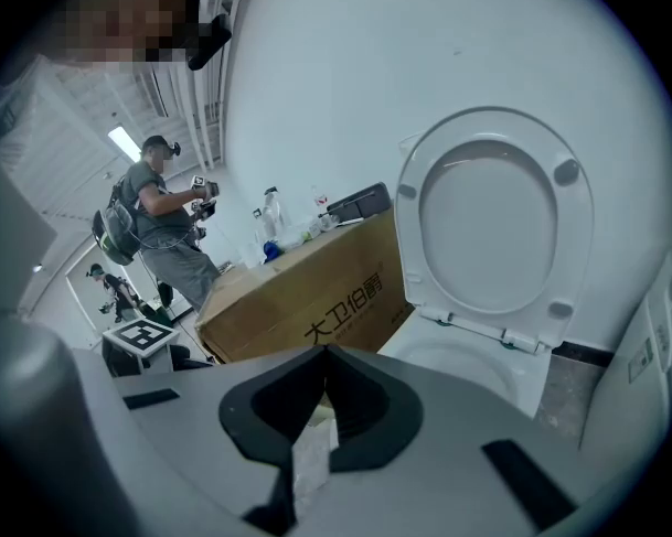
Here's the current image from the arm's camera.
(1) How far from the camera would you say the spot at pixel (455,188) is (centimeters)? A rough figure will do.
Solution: About 24 centimetres.
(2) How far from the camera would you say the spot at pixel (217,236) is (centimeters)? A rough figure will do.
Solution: About 269 centimetres.
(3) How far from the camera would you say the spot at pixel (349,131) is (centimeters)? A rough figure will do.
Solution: About 58 centimetres.
